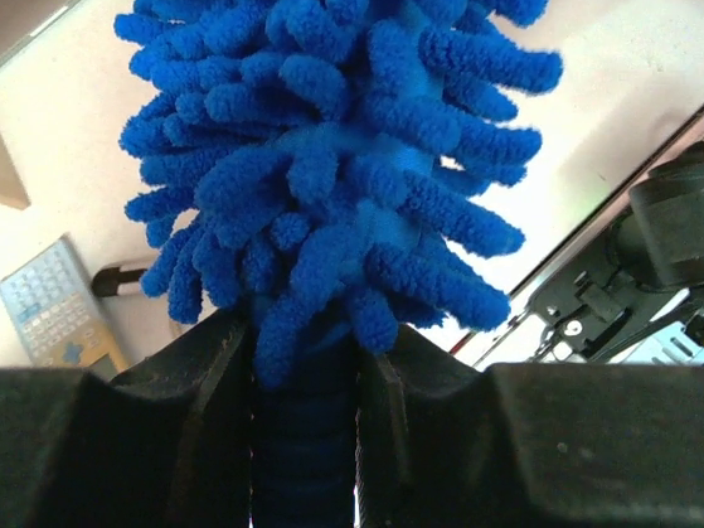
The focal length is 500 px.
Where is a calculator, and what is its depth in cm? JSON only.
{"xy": [51, 304], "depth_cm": 45.8}
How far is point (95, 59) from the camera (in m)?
0.53
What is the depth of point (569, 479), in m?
0.03
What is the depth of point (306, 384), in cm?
10.4
